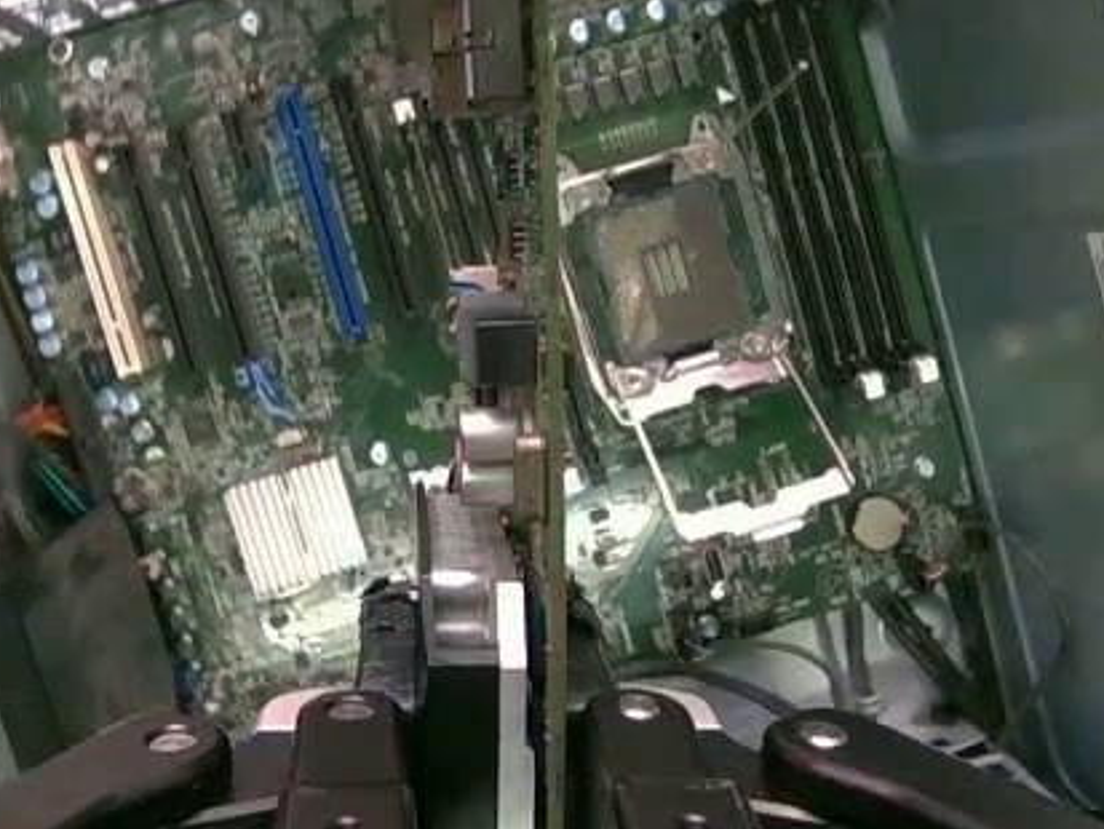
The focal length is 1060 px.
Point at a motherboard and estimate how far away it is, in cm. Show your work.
Location: (252, 223)
Edges: (73, 427), (889, 171)
Apparent span = √((889 - 73)² + (427 - 171)²) = 855 px
Physical span ≈ 31.0 cm
Distance from the camera = focal length × physical span / apparent span = 1060 × 31.0 / 855 = 38.4 cm
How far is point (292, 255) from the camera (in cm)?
38.6
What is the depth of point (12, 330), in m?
0.385
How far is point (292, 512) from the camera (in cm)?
38.7
